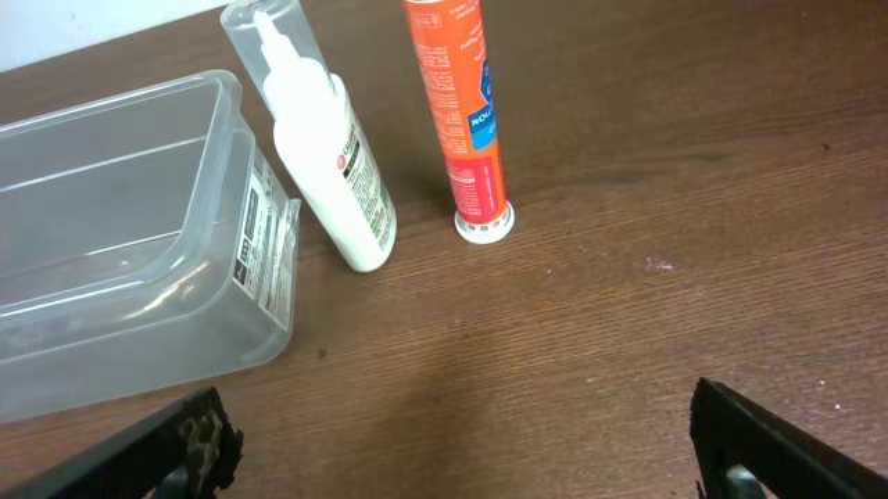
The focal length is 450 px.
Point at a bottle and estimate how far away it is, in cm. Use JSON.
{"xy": [325, 154], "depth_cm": 19.9}
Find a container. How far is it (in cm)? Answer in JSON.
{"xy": [149, 212], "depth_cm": 30.2}
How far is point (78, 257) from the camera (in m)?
0.32
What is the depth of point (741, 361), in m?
0.20
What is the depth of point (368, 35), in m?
0.42
